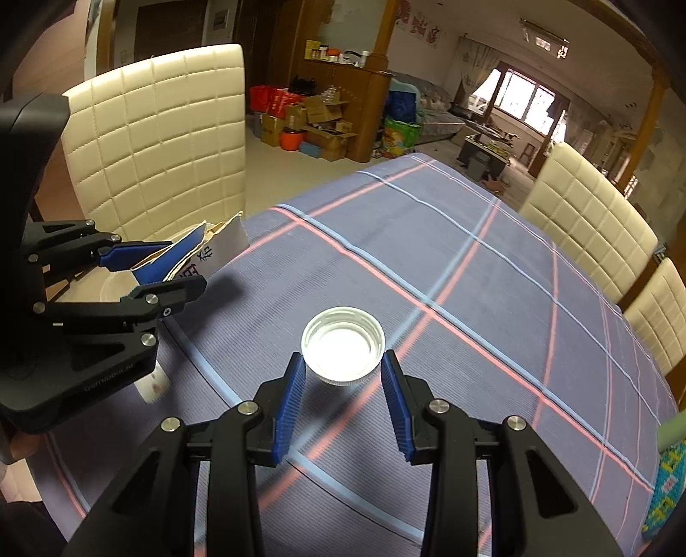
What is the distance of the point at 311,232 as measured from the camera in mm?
265

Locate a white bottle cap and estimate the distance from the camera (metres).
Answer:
(343,347), 0.132 metres

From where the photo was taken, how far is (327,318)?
0.451ft

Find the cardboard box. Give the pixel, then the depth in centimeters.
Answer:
[191,251], 13.8 centimeters

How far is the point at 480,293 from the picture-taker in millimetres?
260

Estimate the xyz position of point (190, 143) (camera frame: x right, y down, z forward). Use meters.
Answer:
(-0.312, -0.301, 0.408)

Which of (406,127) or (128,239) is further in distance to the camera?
(406,127)

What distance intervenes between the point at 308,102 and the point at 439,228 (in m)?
2.182

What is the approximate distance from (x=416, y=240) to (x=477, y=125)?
220.32 inches

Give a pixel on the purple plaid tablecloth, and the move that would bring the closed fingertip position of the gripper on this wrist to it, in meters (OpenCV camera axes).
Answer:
(472, 266), offset (0.153, -0.066, 0.157)

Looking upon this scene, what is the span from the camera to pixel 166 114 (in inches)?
12.88

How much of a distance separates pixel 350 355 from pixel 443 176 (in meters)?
0.445

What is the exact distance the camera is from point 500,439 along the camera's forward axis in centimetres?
6.3

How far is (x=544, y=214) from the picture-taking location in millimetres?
473

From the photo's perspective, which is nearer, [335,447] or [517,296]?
[335,447]

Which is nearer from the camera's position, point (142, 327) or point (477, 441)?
point (477, 441)

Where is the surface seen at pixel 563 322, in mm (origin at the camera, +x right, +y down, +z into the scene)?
(302, 43, 265)

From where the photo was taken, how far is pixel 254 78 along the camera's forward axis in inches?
81.41

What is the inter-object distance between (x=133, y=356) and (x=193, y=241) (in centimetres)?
9.2

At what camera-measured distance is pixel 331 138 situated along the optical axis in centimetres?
197.0
